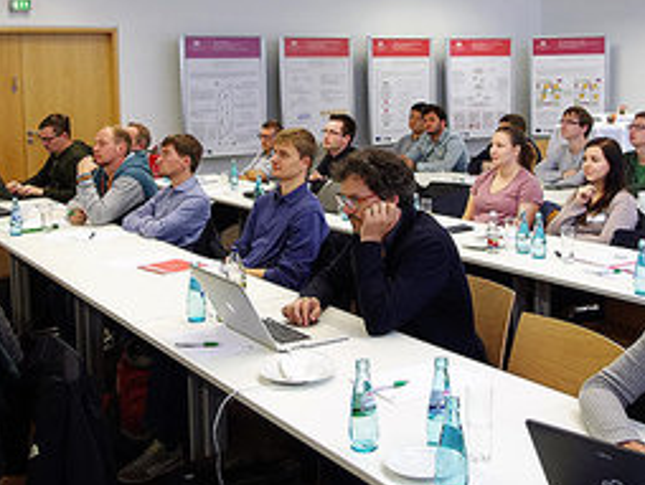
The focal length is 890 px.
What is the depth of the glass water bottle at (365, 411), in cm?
203.1
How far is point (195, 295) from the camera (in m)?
3.16
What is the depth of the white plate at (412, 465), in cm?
192.5
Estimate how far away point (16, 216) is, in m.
5.14
